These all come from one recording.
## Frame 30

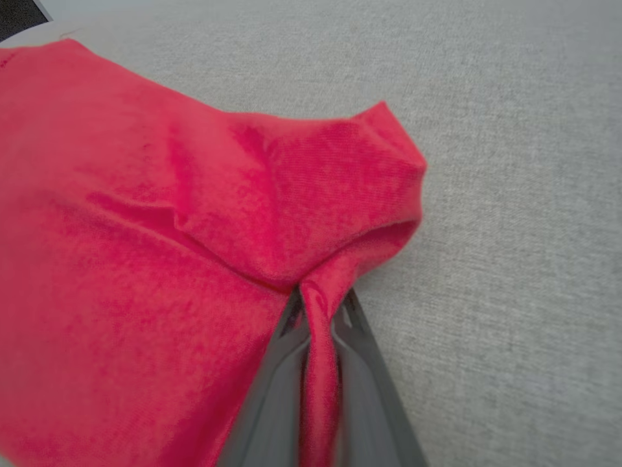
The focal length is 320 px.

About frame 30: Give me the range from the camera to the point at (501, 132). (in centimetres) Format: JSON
{"answer_cm": 13.9}
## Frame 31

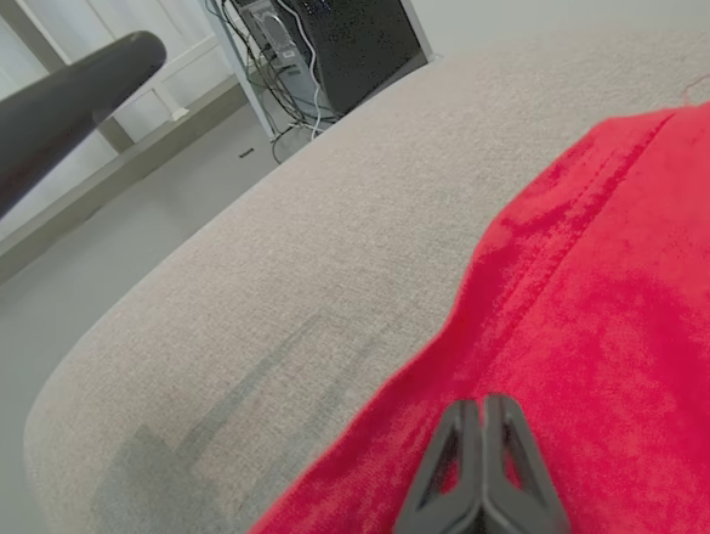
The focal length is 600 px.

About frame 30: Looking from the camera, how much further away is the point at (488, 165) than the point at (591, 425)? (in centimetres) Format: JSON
{"answer_cm": 5.2}
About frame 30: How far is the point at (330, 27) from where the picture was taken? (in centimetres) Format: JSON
{"answer_cm": 23.0}
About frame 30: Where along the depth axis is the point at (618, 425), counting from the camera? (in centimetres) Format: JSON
{"answer_cm": 7.6}
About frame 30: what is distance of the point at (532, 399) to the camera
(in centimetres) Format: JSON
{"answer_cm": 8.3}
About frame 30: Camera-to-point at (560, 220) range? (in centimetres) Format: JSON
{"answer_cm": 11.0}
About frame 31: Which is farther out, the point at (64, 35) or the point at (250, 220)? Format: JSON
{"answer": "point at (64, 35)"}
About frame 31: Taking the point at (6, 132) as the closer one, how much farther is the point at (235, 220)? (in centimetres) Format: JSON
{"answer_cm": 31.8}
